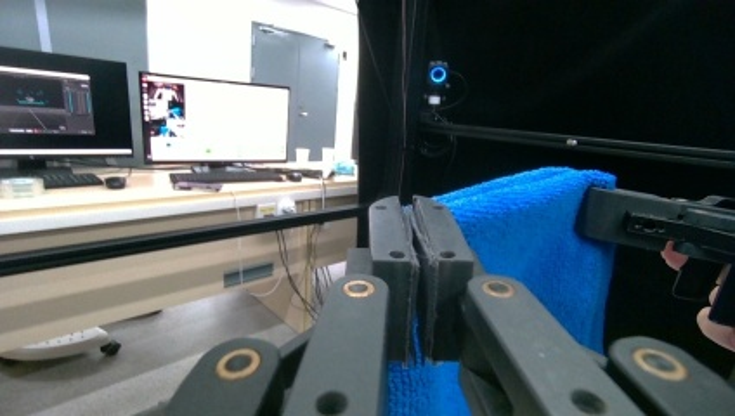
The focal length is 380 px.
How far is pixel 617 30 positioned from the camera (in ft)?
3.27

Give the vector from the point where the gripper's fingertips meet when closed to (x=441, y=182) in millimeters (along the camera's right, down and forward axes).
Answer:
(283, -109, 1397)

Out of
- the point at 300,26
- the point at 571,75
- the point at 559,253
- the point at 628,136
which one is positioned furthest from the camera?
the point at 300,26

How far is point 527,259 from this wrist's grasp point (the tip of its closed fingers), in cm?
8.5

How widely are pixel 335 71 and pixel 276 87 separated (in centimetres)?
334.0

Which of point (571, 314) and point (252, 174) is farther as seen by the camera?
point (252, 174)

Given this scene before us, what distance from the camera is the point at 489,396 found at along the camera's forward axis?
0.223ft

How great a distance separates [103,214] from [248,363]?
1.29 metres

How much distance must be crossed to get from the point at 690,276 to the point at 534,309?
0.18m

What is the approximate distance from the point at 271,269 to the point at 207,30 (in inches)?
122.17

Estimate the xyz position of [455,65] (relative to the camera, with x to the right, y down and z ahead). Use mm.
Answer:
(322, -532, 1392)

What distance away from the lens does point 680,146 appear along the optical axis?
91.4 centimetres

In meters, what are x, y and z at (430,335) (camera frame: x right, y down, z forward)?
(0.013, 0.027, 0.081)

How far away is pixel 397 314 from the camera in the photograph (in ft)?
0.27

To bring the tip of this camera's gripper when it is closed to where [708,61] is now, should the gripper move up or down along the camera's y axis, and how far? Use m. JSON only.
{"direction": "up", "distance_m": 0.352}

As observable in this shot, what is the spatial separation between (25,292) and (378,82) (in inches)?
49.97

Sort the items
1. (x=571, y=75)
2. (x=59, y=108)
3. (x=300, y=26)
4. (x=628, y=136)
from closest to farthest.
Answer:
(x=628, y=136) → (x=571, y=75) → (x=59, y=108) → (x=300, y=26)

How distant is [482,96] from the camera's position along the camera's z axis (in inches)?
52.12

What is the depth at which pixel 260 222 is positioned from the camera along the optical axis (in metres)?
1.14

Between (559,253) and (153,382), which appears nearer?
(559,253)

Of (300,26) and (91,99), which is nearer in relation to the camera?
(91,99)

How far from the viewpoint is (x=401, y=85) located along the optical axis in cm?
138.1

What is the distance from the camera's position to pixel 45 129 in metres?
1.30

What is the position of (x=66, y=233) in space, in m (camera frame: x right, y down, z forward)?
(-0.856, 0.071, 1.059)

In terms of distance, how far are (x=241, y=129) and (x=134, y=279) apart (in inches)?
30.84

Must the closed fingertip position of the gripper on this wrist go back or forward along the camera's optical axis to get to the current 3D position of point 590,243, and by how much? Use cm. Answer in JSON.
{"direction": "forward", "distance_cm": 7.7}

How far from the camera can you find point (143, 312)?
1.30m
